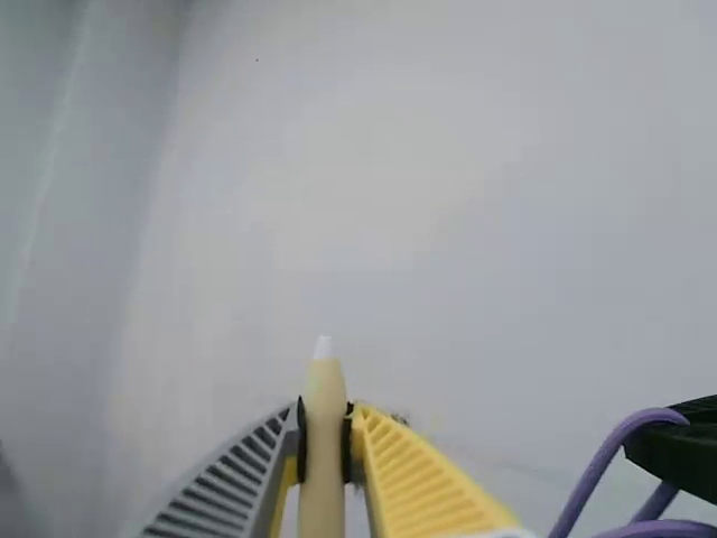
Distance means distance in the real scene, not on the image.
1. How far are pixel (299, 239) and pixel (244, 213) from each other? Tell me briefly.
0.27 m
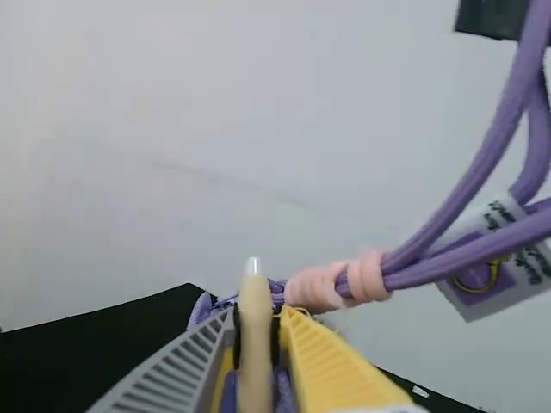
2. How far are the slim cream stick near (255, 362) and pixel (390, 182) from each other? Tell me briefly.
0.57 m
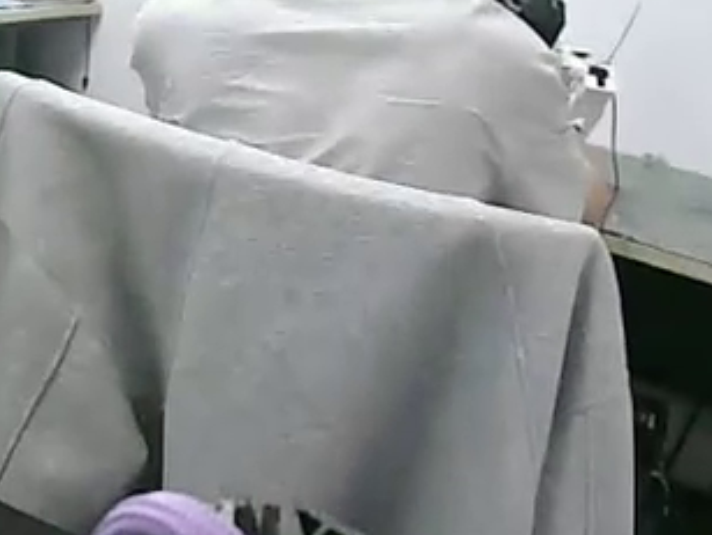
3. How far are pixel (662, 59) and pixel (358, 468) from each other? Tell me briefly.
1.33 m
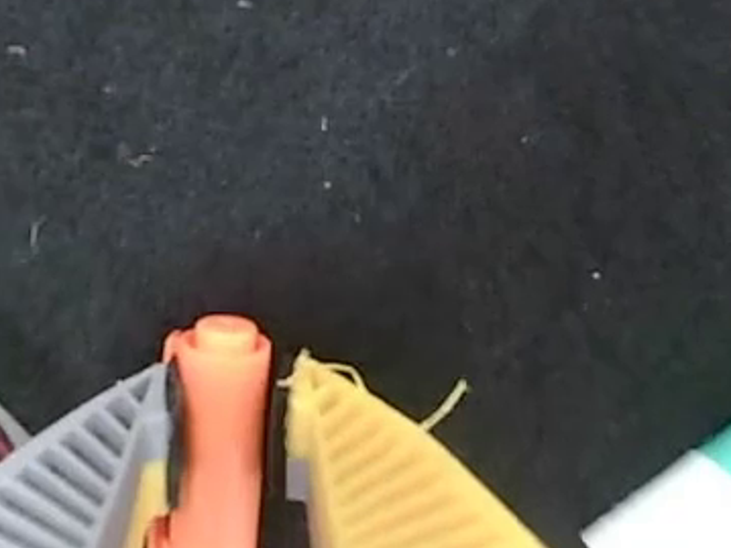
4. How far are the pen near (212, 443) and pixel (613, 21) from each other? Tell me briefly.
0.08 m
